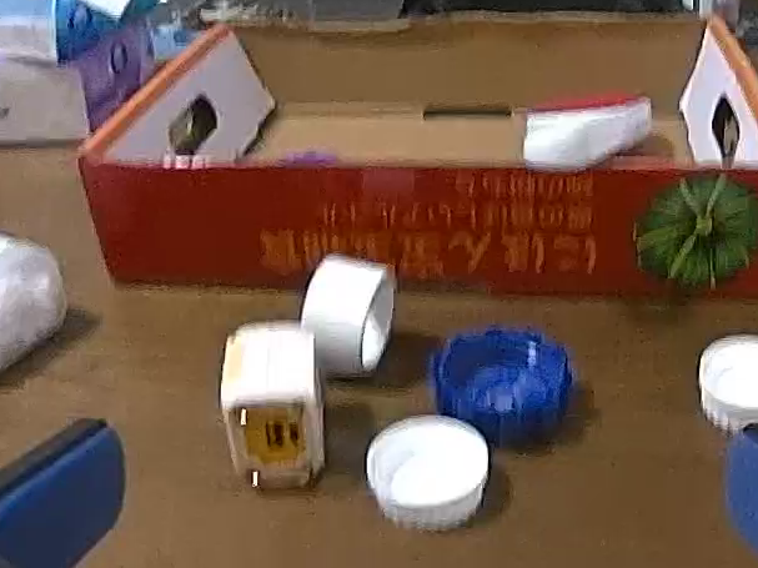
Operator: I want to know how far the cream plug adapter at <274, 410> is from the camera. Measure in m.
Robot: 0.313 meters, roughly.
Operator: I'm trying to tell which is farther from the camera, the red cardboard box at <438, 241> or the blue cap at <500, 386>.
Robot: Probably the red cardboard box.
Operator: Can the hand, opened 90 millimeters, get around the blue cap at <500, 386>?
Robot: yes
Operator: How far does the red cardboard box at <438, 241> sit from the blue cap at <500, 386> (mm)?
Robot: roughly 87 millimeters
